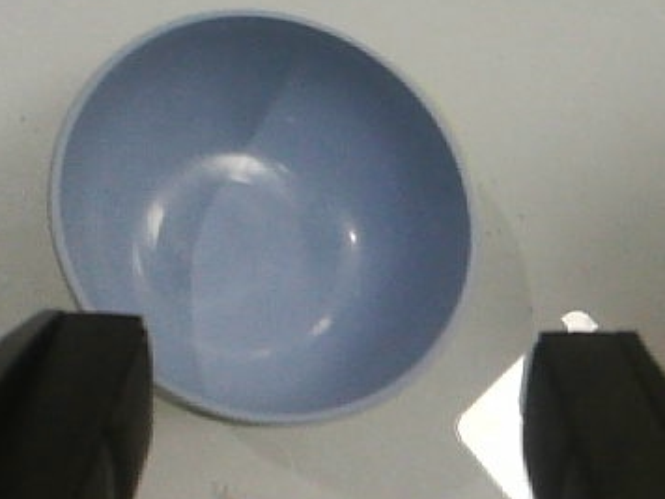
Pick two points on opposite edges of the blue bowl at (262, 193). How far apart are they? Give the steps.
Physical span ≈ 13.4 cm
Edges: (109, 62), (416, 368)
Apparent span = √((416 - 109)² + (368 - 62)²) = 433 px
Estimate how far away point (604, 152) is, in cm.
38.6
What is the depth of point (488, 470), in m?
0.34
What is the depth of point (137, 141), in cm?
31.1
